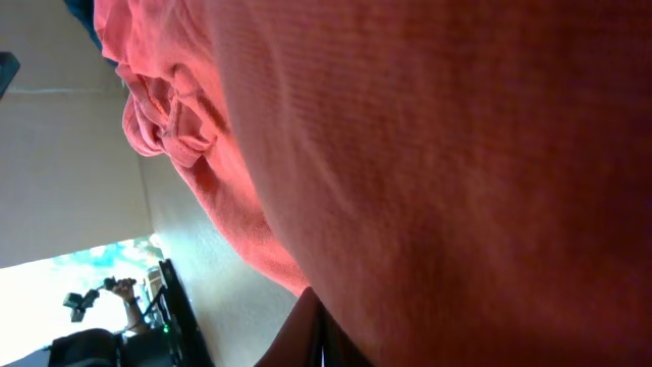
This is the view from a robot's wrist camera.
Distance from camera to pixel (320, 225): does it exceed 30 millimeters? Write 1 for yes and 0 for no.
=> 1
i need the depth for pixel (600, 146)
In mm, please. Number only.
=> 42
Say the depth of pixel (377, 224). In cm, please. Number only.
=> 6.3
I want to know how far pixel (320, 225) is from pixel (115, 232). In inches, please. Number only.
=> 40.1
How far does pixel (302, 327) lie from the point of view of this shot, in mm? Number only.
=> 68
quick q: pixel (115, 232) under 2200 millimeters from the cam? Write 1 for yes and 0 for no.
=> 1
